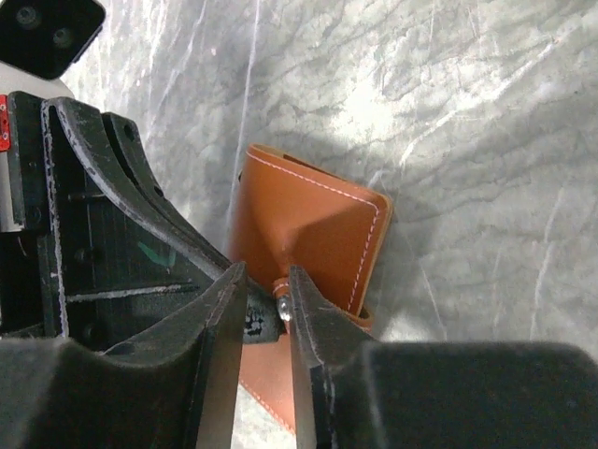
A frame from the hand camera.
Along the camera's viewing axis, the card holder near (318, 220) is 0.147 meters out.
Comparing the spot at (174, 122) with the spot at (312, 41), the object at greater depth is the spot at (174, 122).
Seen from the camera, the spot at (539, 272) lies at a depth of 0.114 meters.
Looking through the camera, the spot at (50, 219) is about 0.147 meters away.
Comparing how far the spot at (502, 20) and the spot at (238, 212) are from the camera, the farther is the spot at (238, 212).
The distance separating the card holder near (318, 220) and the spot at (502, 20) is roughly 0.082 meters.
